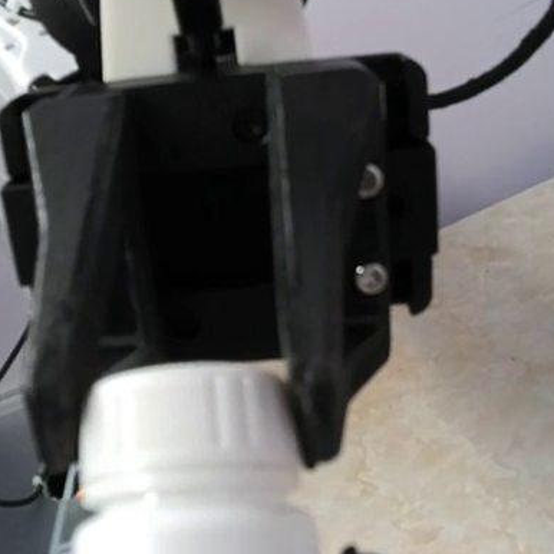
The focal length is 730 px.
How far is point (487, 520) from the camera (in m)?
0.40
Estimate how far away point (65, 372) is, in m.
0.09
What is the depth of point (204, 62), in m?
0.17
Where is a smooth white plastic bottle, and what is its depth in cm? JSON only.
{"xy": [190, 457], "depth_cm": 8.1}
